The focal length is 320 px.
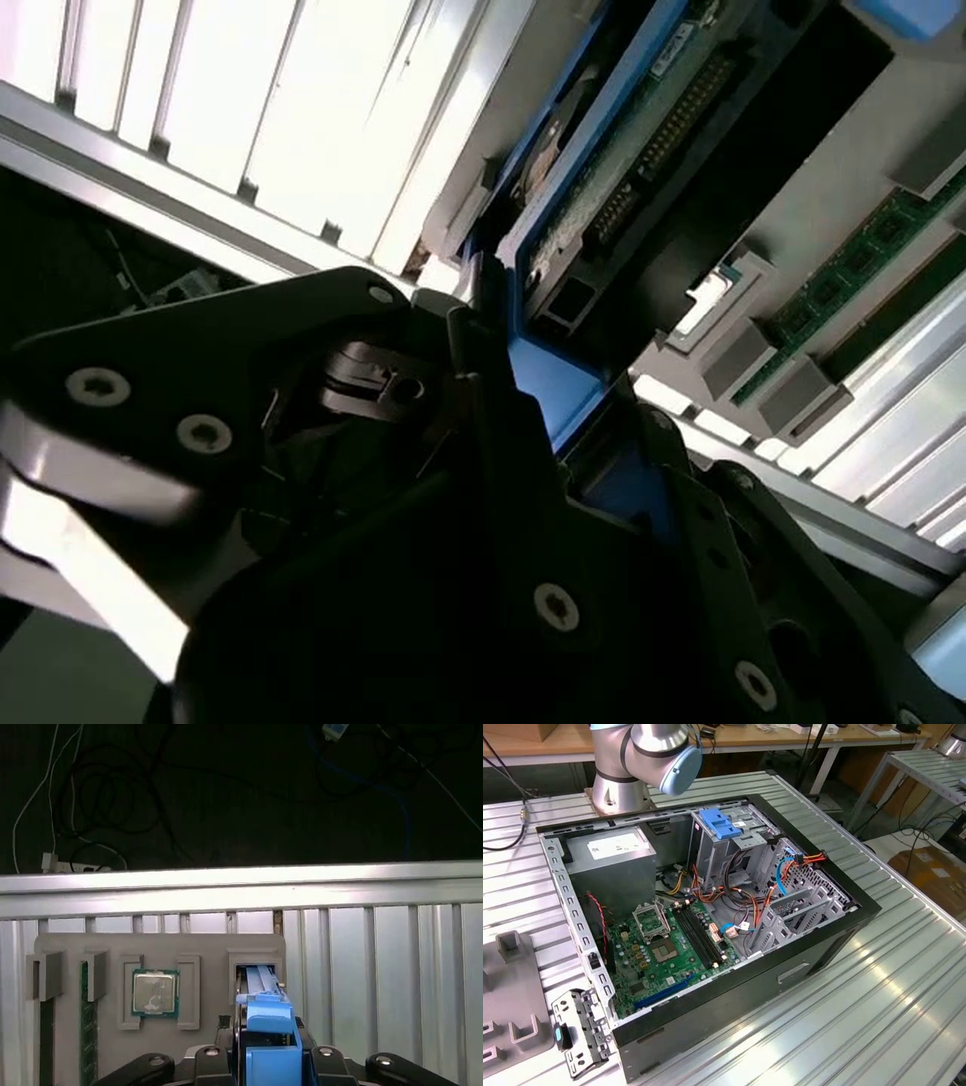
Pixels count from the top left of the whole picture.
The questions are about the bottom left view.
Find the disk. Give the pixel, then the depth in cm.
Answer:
(267, 1020), 12.8 cm

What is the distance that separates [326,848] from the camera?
110.6cm

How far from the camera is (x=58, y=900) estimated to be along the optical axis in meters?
0.273

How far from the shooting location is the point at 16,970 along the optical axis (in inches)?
10.66

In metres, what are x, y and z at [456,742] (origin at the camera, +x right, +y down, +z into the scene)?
(0.759, -0.574, 1.110)

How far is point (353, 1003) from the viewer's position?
0.277 m

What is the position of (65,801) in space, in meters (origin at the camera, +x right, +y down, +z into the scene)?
(-0.606, -0.356, 1.104)

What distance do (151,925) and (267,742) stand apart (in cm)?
101.8

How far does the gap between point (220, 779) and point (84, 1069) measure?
3.339 feet

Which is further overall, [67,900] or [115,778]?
[115,778]

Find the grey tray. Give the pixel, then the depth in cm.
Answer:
[109, 943], 26.4 cm

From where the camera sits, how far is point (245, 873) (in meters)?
0.276

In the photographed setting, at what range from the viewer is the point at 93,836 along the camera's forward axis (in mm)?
1103

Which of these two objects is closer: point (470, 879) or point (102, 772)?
point (470, 879)

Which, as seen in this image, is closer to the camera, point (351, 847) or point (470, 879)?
point (470, 879)

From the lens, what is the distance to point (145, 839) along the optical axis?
3.607ft

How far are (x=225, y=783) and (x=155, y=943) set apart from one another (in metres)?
0.944

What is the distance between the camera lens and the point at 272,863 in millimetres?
1103

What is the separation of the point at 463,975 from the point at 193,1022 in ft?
0.785
